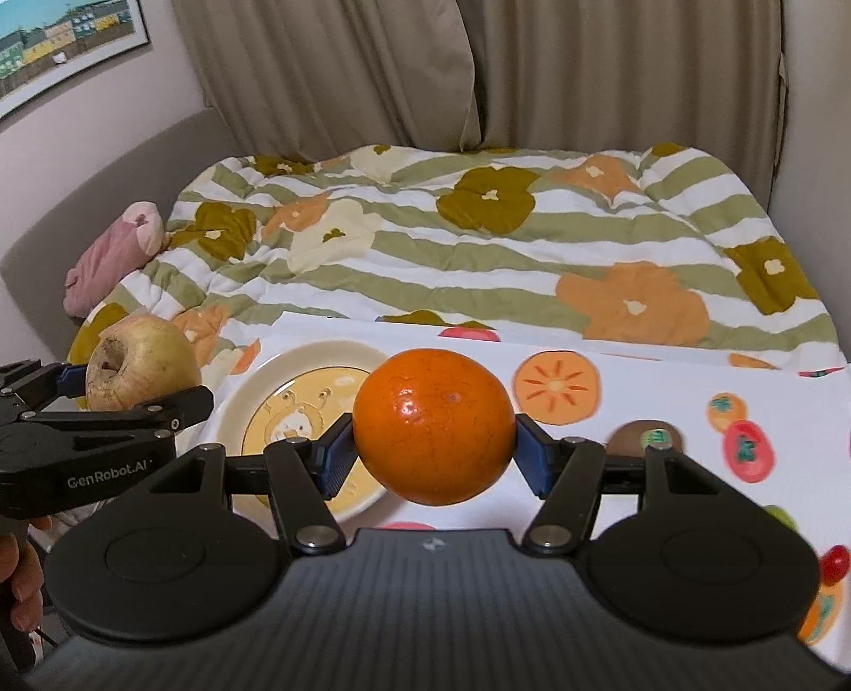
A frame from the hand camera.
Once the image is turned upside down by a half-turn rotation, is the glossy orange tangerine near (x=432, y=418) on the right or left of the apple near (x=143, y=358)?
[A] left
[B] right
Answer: A
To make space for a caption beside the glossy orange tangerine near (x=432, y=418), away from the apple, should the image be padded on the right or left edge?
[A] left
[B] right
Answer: B
